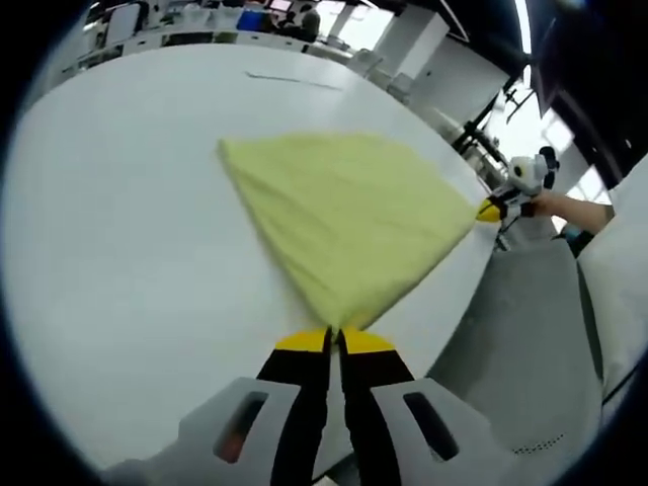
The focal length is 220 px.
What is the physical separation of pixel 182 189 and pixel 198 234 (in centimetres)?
4.9

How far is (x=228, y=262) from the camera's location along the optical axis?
0.434ft

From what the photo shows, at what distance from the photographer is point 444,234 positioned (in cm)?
25.4

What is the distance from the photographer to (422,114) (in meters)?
4.014

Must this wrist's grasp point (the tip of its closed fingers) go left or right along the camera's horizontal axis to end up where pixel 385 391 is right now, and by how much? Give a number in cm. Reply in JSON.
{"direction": "right", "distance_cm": 2.0}

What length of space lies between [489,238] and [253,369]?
1.539 ft

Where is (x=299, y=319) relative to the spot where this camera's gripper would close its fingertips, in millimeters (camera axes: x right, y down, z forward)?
(-19, 2, 8)

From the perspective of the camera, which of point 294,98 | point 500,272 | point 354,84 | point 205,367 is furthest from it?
point 354,84

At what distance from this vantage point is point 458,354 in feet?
0.606

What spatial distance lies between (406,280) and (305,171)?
0.143 m

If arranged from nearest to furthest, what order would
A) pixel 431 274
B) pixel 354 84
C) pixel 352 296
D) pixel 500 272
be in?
pixel 352 296 → pixel 431 274 → pixel 500 272 → pixel 354 84

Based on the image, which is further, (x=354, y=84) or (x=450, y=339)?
(x=354, y=84)

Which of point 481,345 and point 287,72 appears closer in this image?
point 481,345

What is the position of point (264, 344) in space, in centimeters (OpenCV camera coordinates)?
(-4.1, 6.3, 11.3)

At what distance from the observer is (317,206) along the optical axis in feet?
0.614

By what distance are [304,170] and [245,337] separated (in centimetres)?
16.3

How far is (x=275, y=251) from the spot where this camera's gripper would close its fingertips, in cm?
6.3

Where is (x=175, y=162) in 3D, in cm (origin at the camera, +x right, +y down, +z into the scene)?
(-14.9, -7.3, 15.4)

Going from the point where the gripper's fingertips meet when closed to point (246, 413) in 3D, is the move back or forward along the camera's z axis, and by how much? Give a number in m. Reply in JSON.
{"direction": "back", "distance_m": 0.080}

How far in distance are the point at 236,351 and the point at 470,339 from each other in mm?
248

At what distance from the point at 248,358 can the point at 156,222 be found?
117mm

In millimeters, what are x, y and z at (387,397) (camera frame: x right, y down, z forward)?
(18, 52, 54)

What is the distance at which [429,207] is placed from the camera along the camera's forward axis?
0.279m

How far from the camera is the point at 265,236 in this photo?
6.16 inches

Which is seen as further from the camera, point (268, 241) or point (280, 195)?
point (280, 195)

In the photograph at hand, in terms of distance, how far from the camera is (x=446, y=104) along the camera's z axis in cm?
352.0

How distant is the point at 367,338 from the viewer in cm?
9.7
